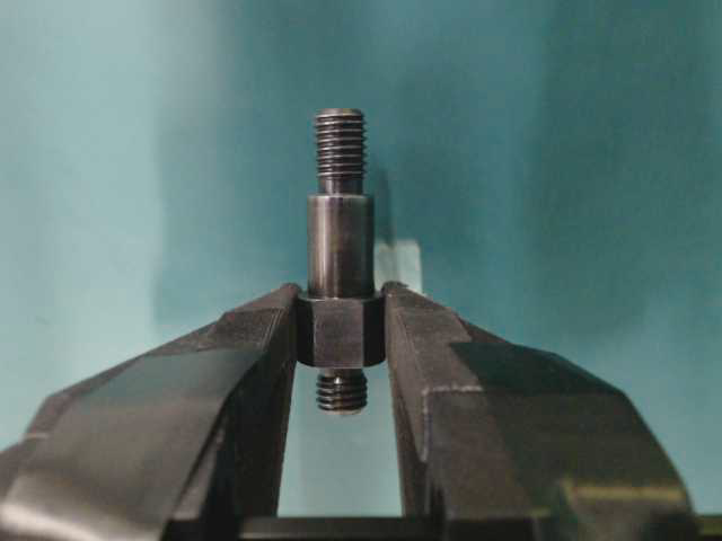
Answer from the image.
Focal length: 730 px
* **depth reading for the point at x=566, y=296 (cm):** 18.0
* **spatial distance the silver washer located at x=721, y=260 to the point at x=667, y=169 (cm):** Not in view
* **shaft in frame:** Yes
